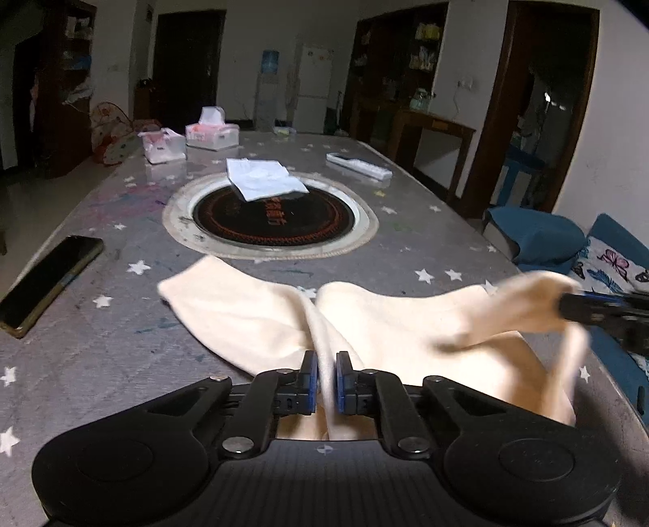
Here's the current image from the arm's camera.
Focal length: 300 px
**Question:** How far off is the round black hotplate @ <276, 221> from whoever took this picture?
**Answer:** 39.5 centimeters

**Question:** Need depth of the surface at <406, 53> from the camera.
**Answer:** 268.4 centimeters

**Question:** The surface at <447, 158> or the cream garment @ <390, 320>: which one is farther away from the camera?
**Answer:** the surface at <447, 158>

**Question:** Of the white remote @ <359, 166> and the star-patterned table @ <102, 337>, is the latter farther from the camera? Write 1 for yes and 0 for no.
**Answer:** 0

